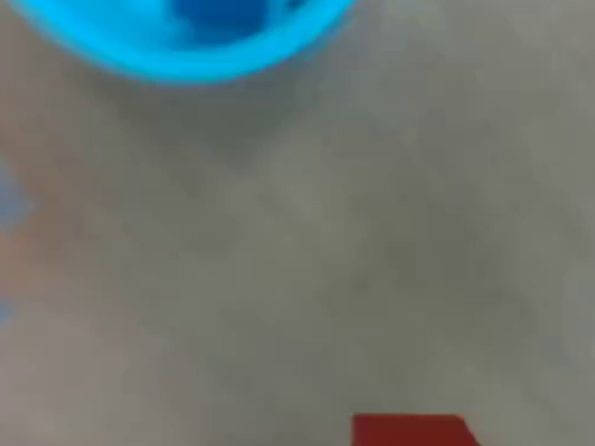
### I want to know how far the surface at 370,159 is from the surface at 446,215.
A) 1.5 cm
B) 0.3 cm
C) 0.7 cm
D) 3.2 cm
D) 3.2 cm

### How far from the camera would you say the surface at 555,332 is?
A) 25.4 cm
B) 54.6 cm
A) 25.4 cm

### For this image, determine the depth of the surface at 446,215.
A) 24.7 cm
B) 14.3 cm
C) 42.7 cm
A) 24.7 cm

### Estimate the distance from the camera to the surface at 418,70.
A) 12.4 cm
B) 23.6 cm
C) 6.5 cm
B) 23.6 cm

### How far does the camera sit from the surface at 280,203?
A) 68.9 cm
B) 41.6 cm
C) 15.1 cm
D) 25.1 cm
D) 25.1 cm

### Give the depth of the surface at 370,159 relative to the camera.
A) 24.4 cm
B) 5.2 cm
C) 2.4 cm
D) 11.2 cm
A) 24.4 cm

